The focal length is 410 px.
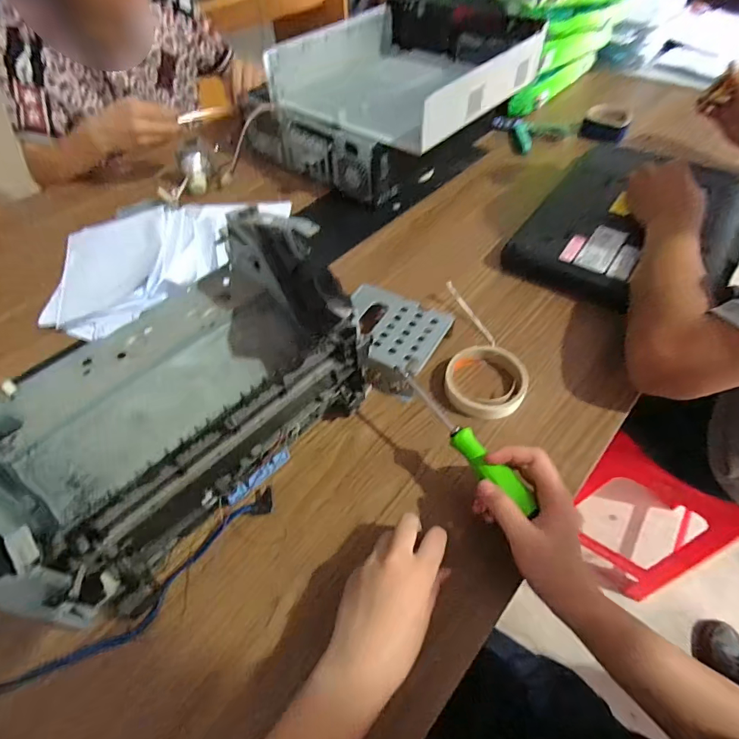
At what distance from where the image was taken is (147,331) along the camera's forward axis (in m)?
0.43

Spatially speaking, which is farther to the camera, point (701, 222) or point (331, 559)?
point (701, 222)

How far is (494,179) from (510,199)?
0.246 feet

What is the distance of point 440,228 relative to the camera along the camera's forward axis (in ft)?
2.21

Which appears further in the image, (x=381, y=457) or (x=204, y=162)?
(x=204, y=162)

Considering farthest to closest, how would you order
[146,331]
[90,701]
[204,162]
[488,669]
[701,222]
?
1. [204,162]
2. [701,222]
3. [488,669]
4. [146,331]
5. [90,701]

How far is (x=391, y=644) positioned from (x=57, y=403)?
0.35 meters

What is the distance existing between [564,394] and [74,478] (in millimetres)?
487

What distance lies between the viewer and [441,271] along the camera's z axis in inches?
24.17

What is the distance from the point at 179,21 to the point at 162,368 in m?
0.94

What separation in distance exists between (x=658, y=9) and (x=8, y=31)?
1.65m

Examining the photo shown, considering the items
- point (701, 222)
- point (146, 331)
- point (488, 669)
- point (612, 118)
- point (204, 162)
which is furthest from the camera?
point (612, 118)

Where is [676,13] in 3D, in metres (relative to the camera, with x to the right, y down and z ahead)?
(0.884, -1.023, 1.232)

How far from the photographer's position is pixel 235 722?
11.98 inches

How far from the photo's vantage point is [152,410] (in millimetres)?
389

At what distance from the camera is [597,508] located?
3.758 feet

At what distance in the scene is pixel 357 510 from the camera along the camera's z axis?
0.39m

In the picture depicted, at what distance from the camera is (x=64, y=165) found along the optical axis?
0.84 meters

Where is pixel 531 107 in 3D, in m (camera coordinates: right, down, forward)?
(0.346, -0.558, 0.906)

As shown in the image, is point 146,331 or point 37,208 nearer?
point 146,331

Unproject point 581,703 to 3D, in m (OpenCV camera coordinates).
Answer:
(0.231, 0.366, 0.449)

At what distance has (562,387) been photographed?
1.544ft

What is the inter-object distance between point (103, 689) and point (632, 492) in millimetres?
1303
